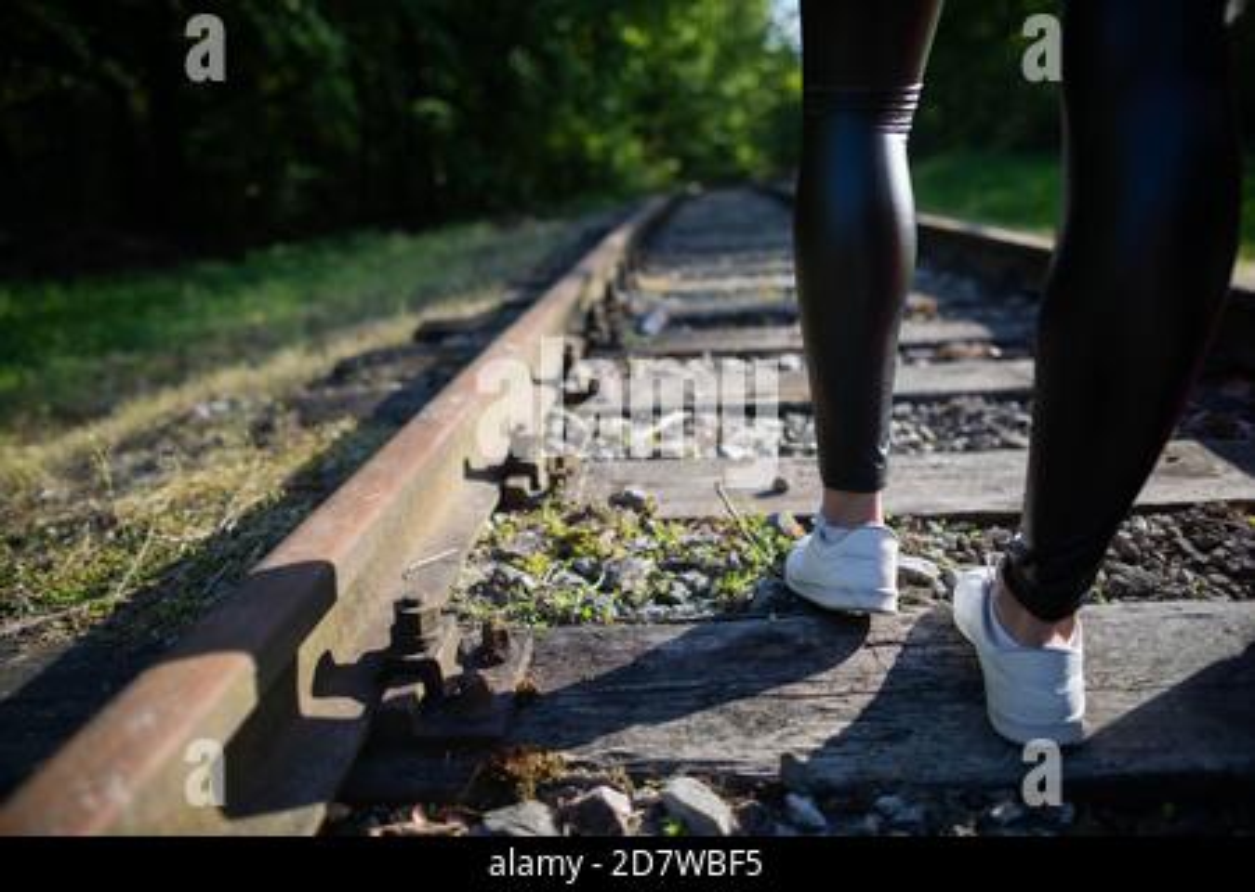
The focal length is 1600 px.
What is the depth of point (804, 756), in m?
1.209
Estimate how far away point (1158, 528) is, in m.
1.615
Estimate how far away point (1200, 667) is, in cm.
129.3
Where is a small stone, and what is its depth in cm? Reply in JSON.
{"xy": [698, 806], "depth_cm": 114.0}
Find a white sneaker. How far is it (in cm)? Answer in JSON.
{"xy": [1022, 670], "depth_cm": 120.2}
